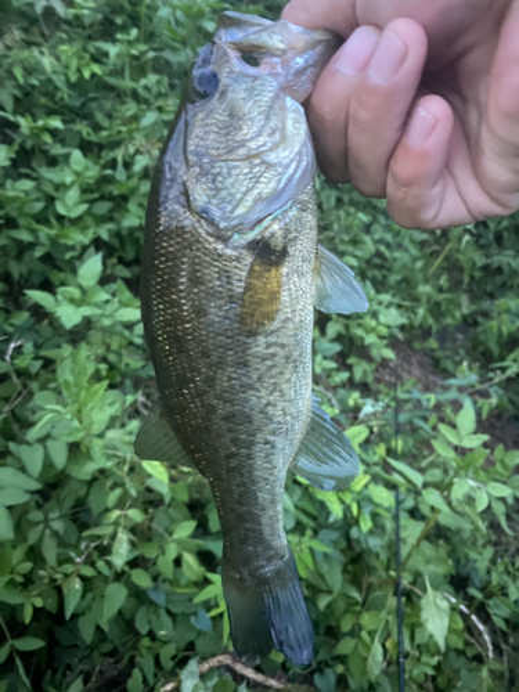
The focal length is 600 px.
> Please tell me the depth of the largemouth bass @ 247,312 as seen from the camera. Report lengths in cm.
19.0 centimetres
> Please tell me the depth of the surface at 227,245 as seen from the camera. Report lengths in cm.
19.1 centimetres
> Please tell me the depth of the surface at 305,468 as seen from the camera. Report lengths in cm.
22.0 centimetres
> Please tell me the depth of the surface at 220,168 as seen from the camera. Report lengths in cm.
19.6 centimetres
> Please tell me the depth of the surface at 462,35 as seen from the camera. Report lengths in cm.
20.0 centimetres
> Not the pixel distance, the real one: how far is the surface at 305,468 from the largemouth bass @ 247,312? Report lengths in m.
0.066 metres
